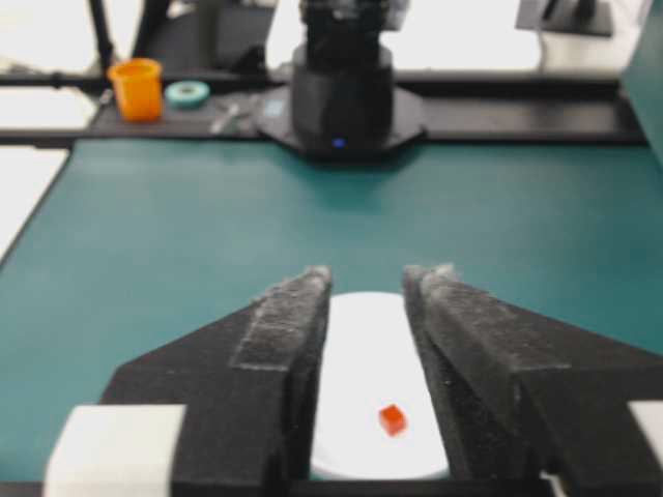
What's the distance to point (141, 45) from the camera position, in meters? Somewhere near 1.509 m.
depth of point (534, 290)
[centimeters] Roughly 58.2 cm.
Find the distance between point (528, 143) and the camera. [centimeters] I'd estimate 79.6 cm.
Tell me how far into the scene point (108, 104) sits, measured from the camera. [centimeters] Around 86.3 cm.
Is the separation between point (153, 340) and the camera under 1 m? Yep.
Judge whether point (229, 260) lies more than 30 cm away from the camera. Yep.
